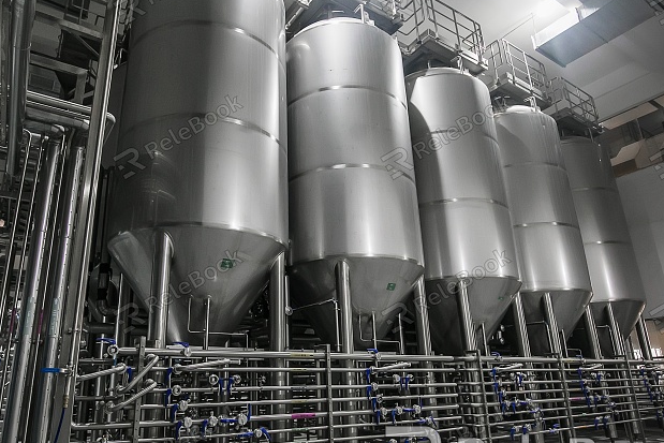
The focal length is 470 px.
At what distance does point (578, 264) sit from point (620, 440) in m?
2.91

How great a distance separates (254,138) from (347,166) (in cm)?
133

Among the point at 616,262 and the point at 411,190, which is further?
the point at 616,262

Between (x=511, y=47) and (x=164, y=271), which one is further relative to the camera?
(x=511, y=47)

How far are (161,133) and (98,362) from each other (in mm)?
2124

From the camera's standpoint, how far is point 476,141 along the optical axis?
24.3 feet

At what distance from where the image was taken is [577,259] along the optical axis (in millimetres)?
8614

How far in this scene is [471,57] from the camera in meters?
8.89

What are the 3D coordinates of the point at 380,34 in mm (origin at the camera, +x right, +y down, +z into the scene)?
(607, -2506, 6558)

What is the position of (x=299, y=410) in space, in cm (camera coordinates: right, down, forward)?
(-42, 235, 579)

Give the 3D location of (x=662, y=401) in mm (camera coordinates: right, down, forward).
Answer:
(5579, 3102, 8720)

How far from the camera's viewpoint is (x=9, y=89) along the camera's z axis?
12.5ft

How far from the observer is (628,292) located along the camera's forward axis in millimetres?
9635

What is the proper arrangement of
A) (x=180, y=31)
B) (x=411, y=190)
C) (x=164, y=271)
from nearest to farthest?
1. (x=164, y=271)
2. (x=180, y=31)
3. (x=411, y=190)

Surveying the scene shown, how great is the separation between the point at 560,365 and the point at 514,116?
4.66 m

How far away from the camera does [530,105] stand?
1056 cm

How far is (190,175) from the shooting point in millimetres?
4125

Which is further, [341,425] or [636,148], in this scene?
[636,148]

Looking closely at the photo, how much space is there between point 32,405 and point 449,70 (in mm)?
7117

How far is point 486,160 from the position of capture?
7.35 meters

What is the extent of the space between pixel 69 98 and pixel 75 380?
201 inches

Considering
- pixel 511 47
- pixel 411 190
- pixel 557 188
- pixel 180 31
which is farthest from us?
pixel 511 47

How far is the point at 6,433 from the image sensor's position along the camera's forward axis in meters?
3.05
